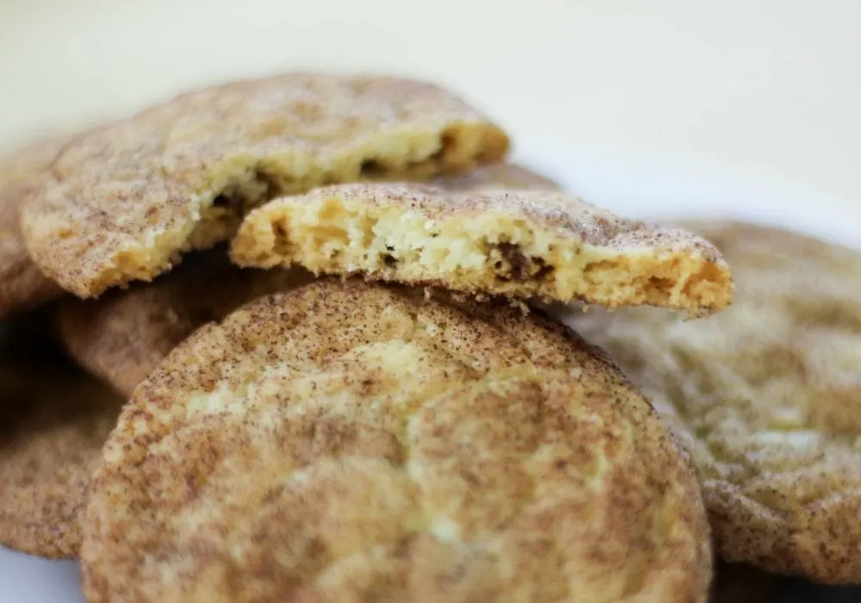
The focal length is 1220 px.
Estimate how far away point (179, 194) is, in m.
0.18
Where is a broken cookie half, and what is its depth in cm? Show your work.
Position in the image: (486, 245)
Edge pixels: (245, 220), (727, 269)
Size in the image = sqrt((727 - 245)**2 + (269 - 220)**2) = 484 px
Real size ~ 6.2 cm
Depth = focal length * real size / size in the image = 1220 * 6.2 / 484 = 15.6 cm
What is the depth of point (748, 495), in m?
0.17
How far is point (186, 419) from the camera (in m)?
0.15
